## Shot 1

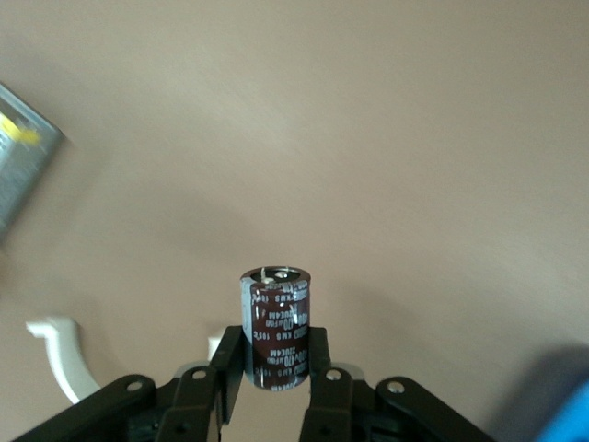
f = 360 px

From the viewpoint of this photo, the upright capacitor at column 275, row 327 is 143 mm away.
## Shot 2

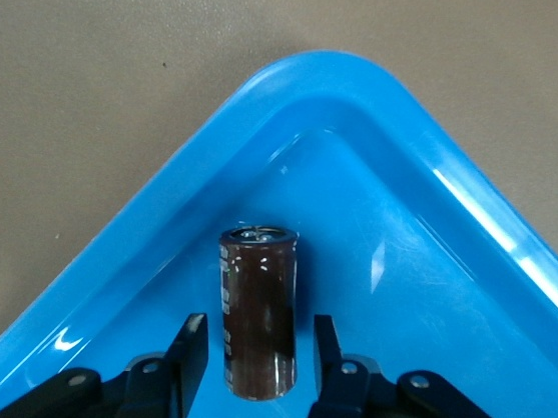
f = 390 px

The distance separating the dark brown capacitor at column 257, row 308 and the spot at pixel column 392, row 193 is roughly 70 mm.
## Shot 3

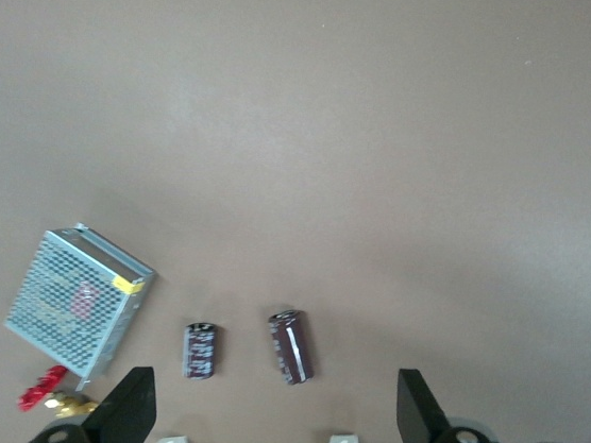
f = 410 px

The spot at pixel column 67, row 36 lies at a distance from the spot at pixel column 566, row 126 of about 467 mm.
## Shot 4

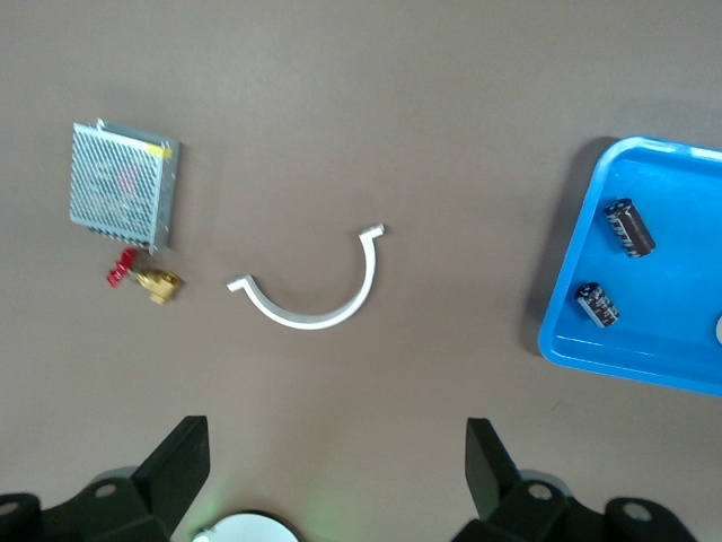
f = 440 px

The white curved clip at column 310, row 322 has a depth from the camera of 538 mm.
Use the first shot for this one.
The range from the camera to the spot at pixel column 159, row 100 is 302 mm.
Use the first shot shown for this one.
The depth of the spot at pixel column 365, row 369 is 287 mm.
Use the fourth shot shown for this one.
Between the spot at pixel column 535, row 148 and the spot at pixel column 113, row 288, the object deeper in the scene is the spot at pixel column 113, row 288.
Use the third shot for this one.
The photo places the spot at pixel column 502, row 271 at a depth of 356 mm.
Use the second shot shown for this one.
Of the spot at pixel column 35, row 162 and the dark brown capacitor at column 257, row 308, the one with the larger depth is the spot at pixel column 35, row 162.
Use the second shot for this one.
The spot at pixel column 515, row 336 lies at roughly 164 mm from the camera.
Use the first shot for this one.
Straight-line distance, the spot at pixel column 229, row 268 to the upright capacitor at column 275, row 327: 164 mm.
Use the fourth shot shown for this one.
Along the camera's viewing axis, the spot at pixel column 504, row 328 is 540 mm out.
